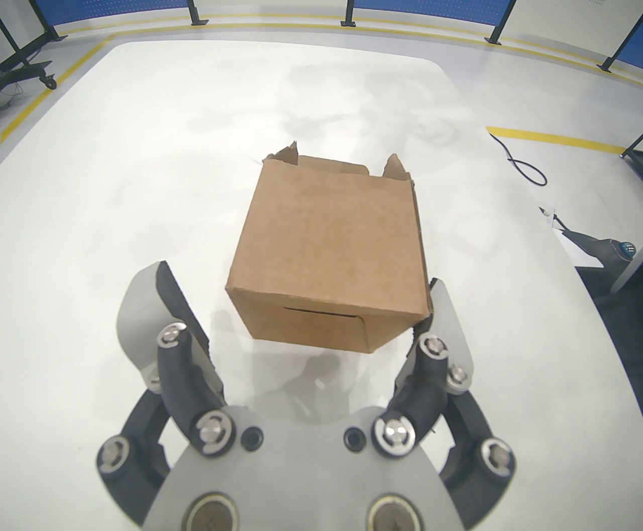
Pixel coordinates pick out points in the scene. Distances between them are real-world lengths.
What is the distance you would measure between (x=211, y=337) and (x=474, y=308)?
197 millimetres

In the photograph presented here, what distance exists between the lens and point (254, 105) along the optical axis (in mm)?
305

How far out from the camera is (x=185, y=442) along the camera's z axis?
130 millimetres

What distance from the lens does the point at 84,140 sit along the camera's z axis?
25.5cm

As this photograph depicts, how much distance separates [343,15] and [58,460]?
3.205 meters

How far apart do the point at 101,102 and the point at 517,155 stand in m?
1.771

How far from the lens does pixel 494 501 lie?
2.11 inches

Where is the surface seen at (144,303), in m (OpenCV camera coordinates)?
(-0.057, 0.012, 0.082)

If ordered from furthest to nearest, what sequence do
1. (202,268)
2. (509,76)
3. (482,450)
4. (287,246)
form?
1. (509,76)
2. (202,268)
3. (287,246)
4. (482,450)

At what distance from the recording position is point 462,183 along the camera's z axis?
0.257 m

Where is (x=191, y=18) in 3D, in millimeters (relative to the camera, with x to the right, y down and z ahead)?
(-1087, -2356, 2056)

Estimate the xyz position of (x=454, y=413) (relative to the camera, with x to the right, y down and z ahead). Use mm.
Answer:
(48, 47, 75)

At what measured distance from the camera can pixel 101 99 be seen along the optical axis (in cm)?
30.0

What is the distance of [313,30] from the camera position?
2.046 m

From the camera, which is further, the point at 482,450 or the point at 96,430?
the point at 96,430

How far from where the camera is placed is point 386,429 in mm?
57

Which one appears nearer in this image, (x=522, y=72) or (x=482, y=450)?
(x=482, y=450)

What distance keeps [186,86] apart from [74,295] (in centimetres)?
31.6

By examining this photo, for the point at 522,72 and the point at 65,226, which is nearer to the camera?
the point at 65,226

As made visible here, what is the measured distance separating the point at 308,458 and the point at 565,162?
2004 mm

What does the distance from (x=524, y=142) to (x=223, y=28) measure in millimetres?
2607

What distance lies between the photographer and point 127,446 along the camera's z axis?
0.063 metres

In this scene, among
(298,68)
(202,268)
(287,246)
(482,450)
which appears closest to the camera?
(482,450)
